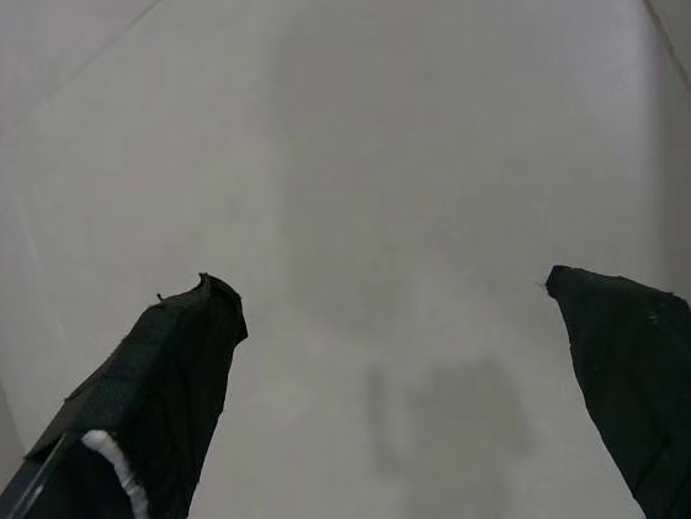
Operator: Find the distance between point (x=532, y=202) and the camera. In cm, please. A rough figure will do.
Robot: about 26 centimetres
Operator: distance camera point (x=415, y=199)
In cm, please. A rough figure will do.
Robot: about 29 centimetres
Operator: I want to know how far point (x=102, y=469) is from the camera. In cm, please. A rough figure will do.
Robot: about 6 centimetres
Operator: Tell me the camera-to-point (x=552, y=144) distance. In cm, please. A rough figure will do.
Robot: about 26 centimetres
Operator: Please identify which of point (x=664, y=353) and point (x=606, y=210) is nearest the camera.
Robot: point (x=664, y=353)
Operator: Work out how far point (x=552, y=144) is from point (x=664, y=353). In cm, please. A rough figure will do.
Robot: about 21 centimetres
